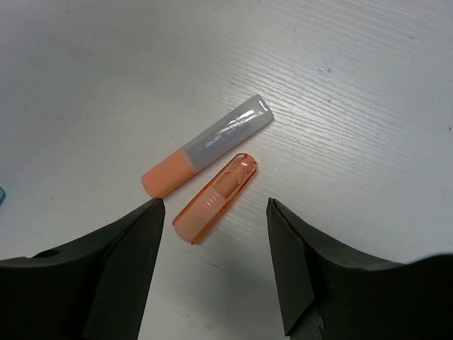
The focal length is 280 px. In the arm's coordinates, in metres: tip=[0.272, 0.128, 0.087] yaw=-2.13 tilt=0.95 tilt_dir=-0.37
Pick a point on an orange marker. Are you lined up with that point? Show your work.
Orange marker: pixel (211, 202)
Spot straight below the gripper: (241, 198)
Error right in the image ≈ -0.022 m
Error up in the image ≈ -0.003 m
Image right, in the arm's axes = (cos(yaw), sin(yaw)) = (cos(-2.13), sin(-2.13)) = (-0.531, -0.848)
Image up, in the arm's axes = (-sin(yaw), cos(yaw)) = (0.848, -0.531)
Move = error right · image right + error up · image up = -0.022 · (-0.531, -0.848) + (-0.003) · (0.848, -0.531) = (0.009, 0.020) m
Goal = tip + move = (0.272, 0.128) + (0.009, 0.020) = (0.281, 0.148) m
Length of the move = √(0.009² + 0.020²) = 0.022 m
Lined up (within 0.02 m)? 0.022 ≥ 0.02, so no
